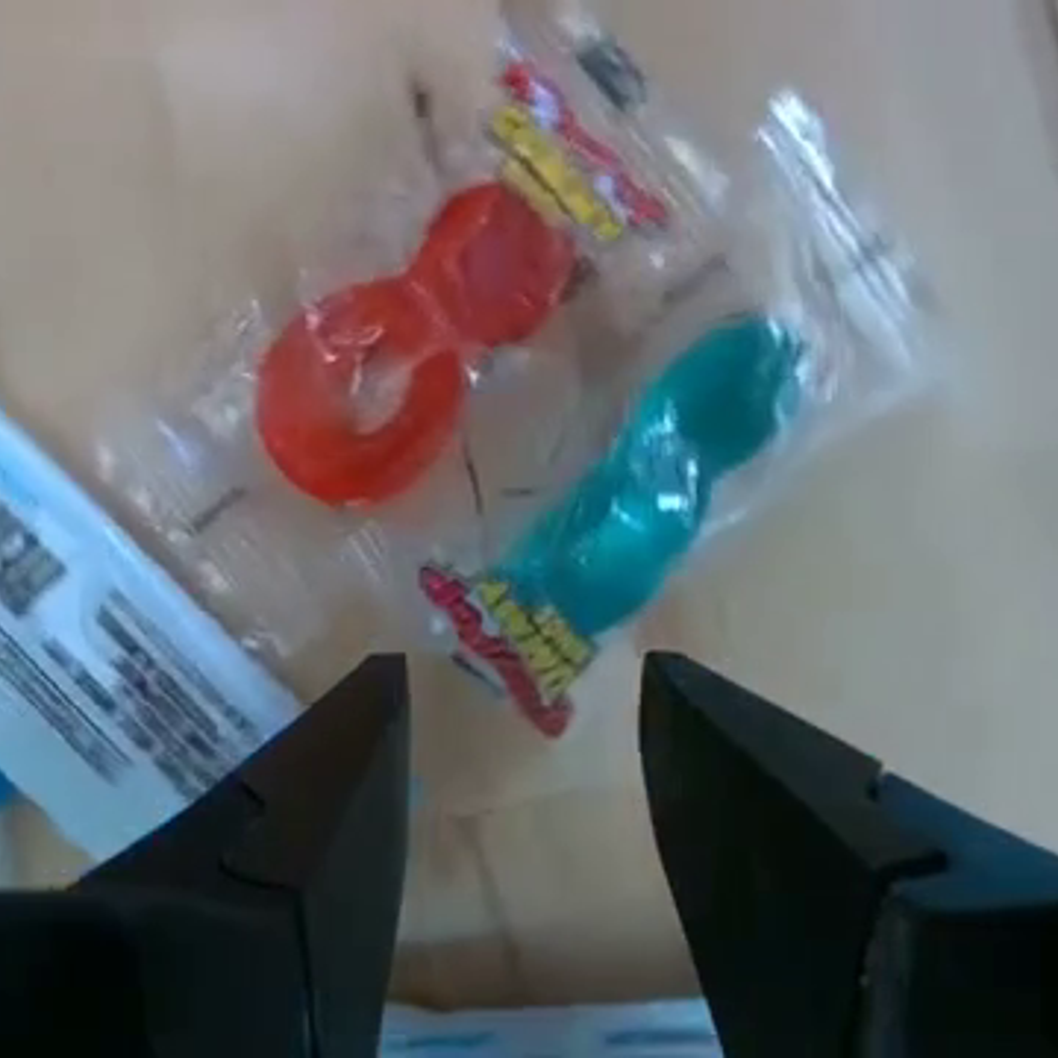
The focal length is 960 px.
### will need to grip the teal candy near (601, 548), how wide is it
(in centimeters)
1.3 cm

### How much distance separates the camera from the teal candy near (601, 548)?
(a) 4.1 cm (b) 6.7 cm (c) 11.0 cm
(c) 11.0 cm

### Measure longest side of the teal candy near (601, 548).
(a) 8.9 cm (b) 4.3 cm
(b) 4.3 cm

